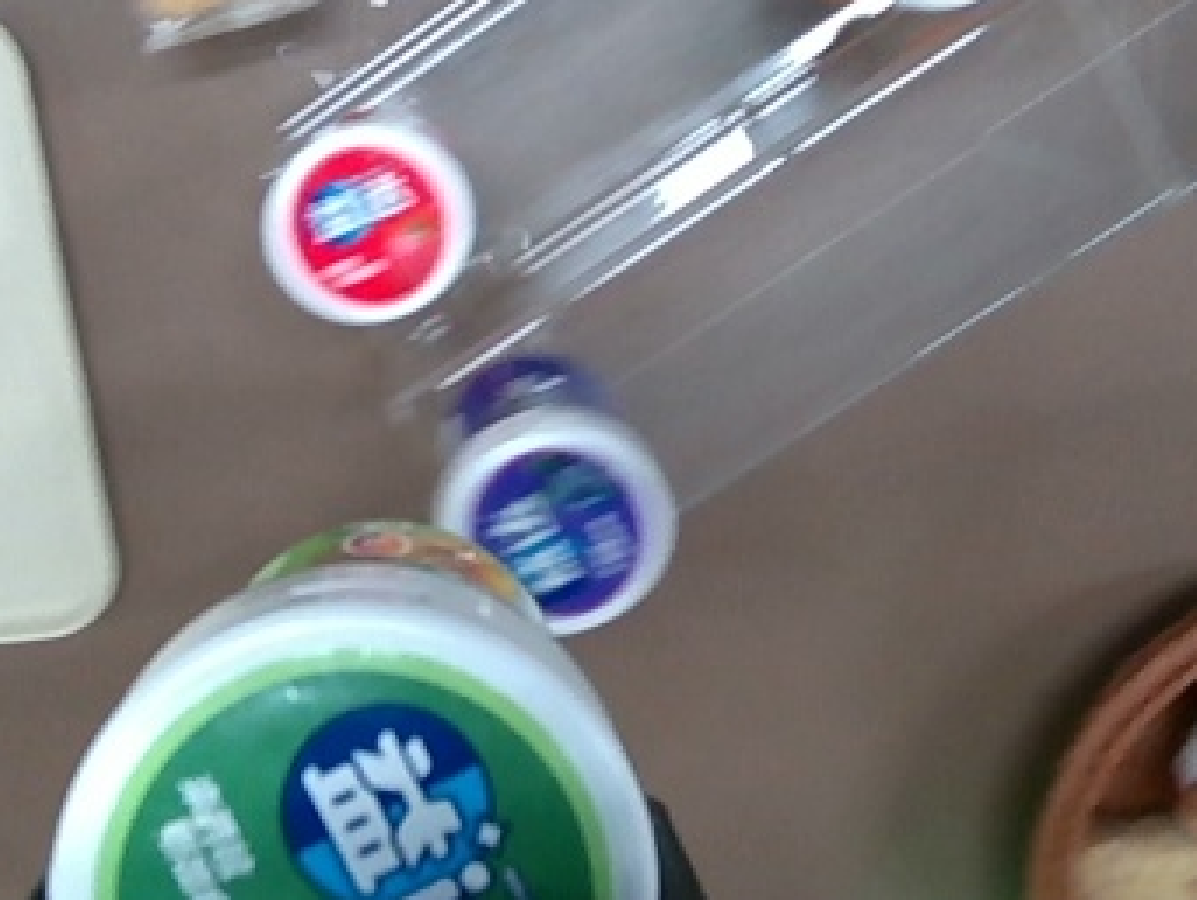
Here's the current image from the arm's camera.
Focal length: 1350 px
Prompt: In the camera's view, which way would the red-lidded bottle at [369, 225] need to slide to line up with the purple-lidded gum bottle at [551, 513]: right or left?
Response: Right

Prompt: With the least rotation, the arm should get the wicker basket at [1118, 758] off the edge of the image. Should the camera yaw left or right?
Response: Left

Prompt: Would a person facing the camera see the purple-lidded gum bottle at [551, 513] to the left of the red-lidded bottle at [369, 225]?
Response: Yes

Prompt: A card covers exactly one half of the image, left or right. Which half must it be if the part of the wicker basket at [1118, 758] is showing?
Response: Left

